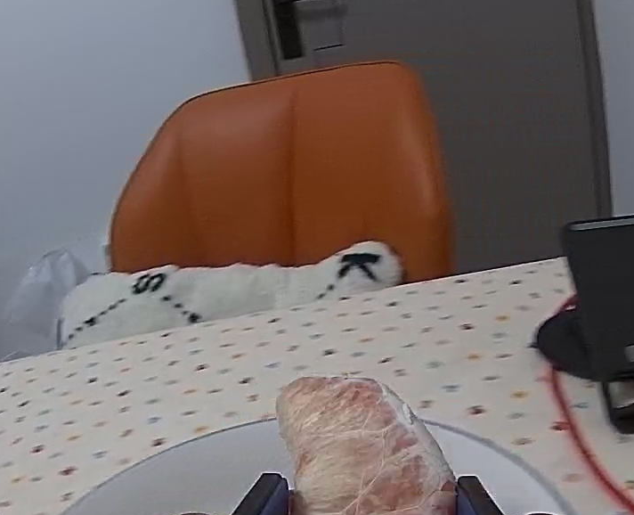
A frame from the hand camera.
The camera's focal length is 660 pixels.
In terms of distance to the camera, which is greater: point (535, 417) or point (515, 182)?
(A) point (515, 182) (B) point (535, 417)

(A)

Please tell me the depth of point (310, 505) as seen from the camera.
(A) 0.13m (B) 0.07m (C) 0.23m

(A)

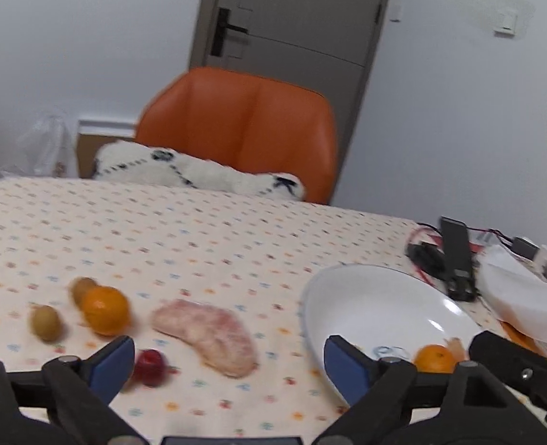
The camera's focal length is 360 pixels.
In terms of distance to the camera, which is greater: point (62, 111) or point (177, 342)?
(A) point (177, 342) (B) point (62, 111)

(B)

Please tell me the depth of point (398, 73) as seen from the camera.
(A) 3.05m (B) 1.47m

(B)

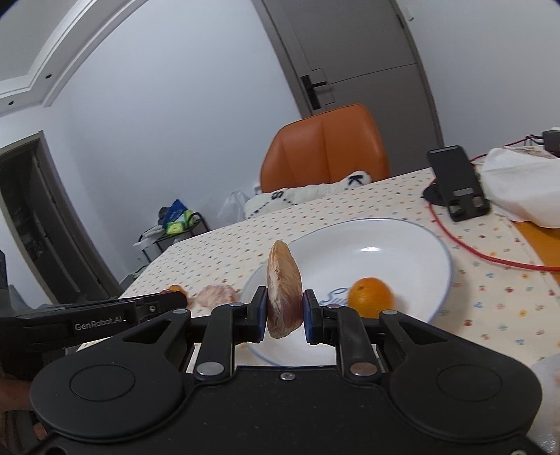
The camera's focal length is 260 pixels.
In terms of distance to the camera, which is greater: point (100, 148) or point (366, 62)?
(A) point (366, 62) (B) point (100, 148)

(B)

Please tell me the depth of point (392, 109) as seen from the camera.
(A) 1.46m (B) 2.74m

(A)

